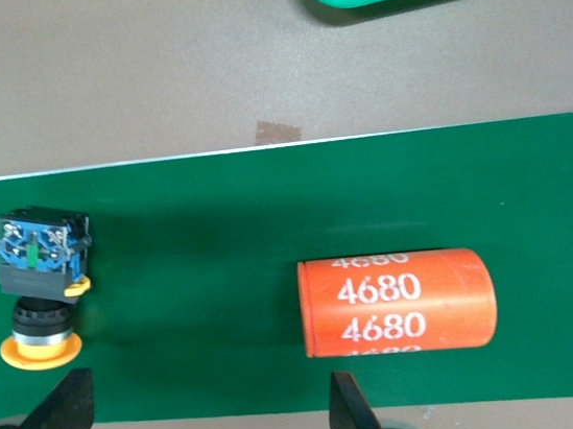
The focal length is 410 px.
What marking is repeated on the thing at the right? The number 4680 is printed on it in white, over and over.
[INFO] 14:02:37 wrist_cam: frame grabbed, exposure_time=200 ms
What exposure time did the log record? 200 ms
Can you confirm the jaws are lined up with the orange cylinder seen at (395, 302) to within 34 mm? no
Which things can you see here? Orange cylinder, yellow push button with a blue and black body, green strip, part of a green object, dark gripper tips
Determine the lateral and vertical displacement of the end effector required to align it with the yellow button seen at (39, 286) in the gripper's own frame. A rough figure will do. 88 mm to the left, then 31 mm up
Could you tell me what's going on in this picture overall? An orange cylinder and a yellow push-button assembly lie apart on a green strip, which rests on a brownish-grey surface. Two dark gripper tips show at the bottom edge, and part of a bright green object peeks in at the top.
